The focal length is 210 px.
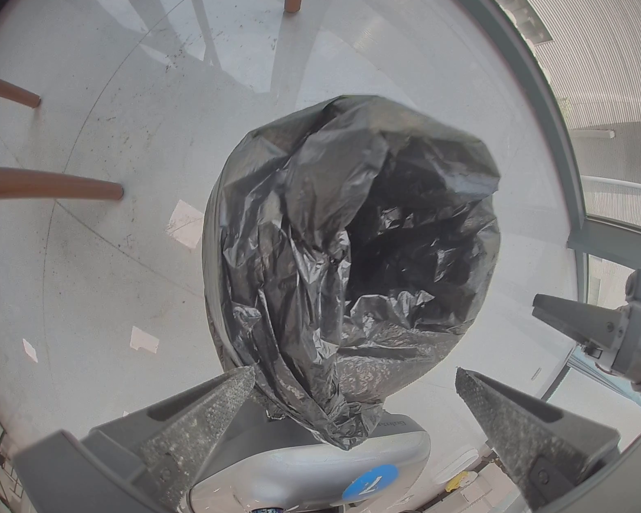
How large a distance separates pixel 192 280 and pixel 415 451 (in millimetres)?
495

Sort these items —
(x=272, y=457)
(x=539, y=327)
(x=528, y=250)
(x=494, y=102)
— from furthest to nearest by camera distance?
(x=539, y=327)
(x=528, y=250)
(x=494, y=102)
(x=272, y=457)

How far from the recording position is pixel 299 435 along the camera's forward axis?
0.247m

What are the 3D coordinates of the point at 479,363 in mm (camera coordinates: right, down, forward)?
(573, 391, 586)

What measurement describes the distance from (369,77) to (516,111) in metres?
0.435

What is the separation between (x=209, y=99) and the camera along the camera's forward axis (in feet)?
0.859

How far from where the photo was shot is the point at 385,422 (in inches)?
10.80

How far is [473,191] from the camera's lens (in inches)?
4.38

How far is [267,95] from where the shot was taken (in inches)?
10.74

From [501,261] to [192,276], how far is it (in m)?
0.742

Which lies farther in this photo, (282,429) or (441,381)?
(441,381)

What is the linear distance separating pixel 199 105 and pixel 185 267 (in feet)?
0.837

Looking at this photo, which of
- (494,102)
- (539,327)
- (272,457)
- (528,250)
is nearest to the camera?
(272,457)

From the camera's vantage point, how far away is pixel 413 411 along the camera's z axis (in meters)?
0.565

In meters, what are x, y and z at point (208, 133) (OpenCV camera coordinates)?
(-0.171, -0.185, 0.281)

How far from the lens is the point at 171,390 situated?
1.221ft

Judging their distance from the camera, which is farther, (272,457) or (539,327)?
(539,327)

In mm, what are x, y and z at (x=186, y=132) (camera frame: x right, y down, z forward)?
(-207, -189, 274)

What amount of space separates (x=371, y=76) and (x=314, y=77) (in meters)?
0.097

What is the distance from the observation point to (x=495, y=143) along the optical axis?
36.3cm

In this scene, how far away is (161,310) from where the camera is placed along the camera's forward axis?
334mm

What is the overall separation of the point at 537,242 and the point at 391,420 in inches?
28.35

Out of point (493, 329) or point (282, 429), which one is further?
point (493, 329)
